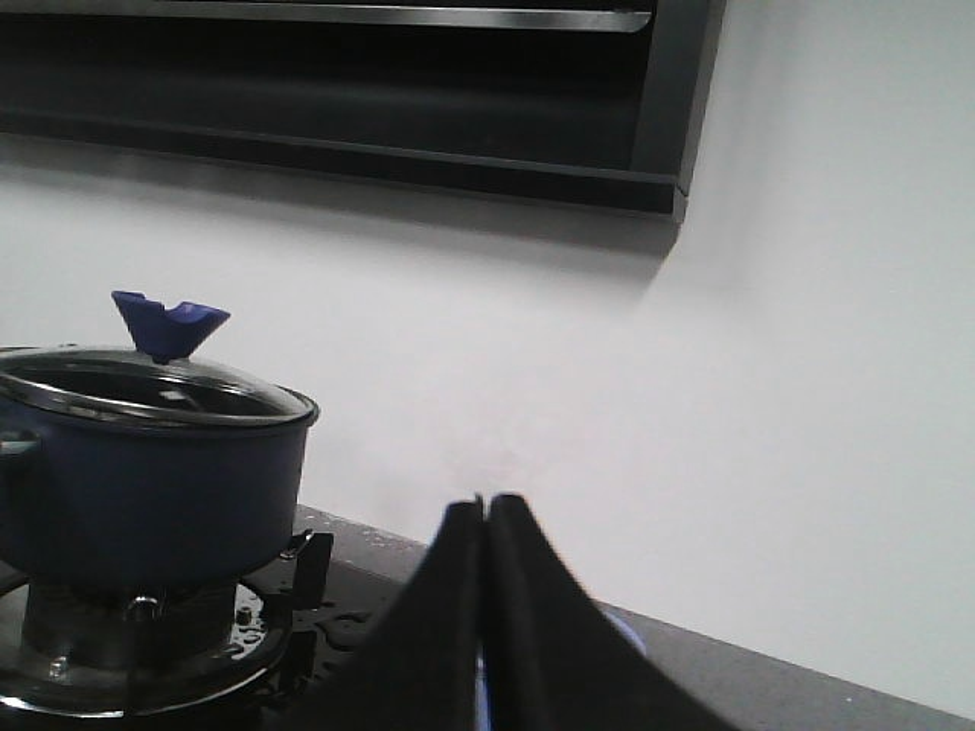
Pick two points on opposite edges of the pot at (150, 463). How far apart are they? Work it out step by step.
Physical size ~ 14.6 cm
Edges: (159, 303), (159, 588)
Size in the image = 588 - 303 = 285 px
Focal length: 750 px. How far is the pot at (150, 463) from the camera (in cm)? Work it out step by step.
Distance = focal length * physical size / size in the image = 750 * 14.6 / 285 = 38.4 cm
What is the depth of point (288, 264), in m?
0.703
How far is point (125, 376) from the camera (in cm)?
40.2
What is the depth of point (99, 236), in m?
0.787
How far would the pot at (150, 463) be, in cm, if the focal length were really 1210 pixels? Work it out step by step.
Distance = focal length * physical size / size in the image = 1210 * 14.6 / 285 = 62.0 cm
